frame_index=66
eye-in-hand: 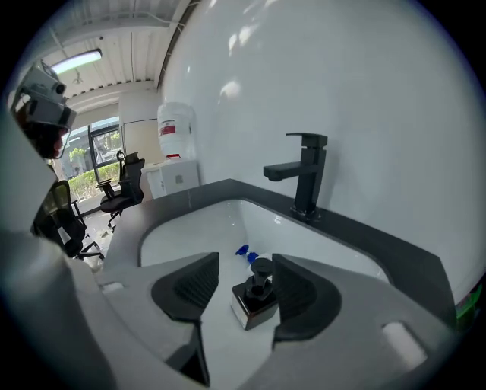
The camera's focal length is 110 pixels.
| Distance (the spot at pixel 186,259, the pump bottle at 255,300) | 145mm |
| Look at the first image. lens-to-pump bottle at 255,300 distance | 144mm |
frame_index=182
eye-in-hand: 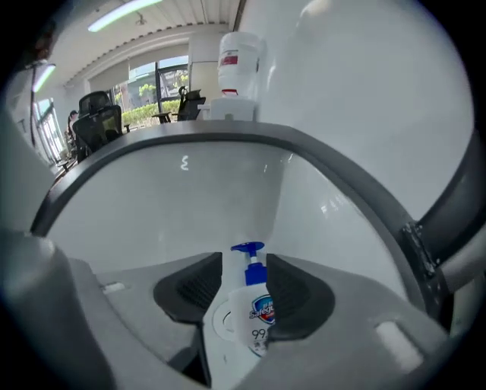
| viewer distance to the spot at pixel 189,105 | 1378mm |
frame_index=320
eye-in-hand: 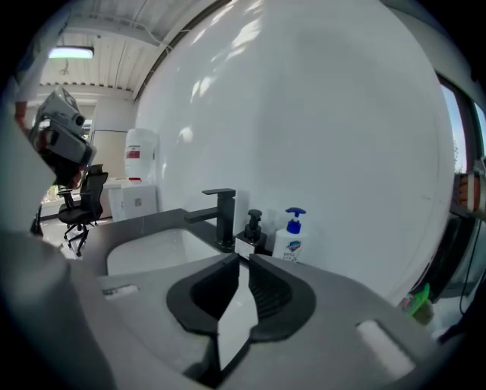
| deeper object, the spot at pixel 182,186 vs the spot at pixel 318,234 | the spot at pixel 182,186 |
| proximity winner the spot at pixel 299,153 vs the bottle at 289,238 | the bottle at 289,238 |
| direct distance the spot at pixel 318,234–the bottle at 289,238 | 107mm |
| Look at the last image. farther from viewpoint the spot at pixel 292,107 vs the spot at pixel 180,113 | the spot at pixel 180,113 |
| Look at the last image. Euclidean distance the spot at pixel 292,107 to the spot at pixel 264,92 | 112mm |
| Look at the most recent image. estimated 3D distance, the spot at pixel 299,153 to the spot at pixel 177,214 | 601mm |
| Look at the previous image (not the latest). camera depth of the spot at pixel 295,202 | 148mm |
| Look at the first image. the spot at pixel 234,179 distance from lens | 565mm |
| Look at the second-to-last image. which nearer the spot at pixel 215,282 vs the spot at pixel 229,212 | the spot at pixel 215,282 |
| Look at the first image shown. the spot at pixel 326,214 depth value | 250mm |
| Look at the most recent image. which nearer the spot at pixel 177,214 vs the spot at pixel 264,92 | the spot at pixel 264,92 |
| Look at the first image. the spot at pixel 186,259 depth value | 82mm |
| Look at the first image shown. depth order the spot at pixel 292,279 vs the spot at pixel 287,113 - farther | the spot at pixel 287,113 |
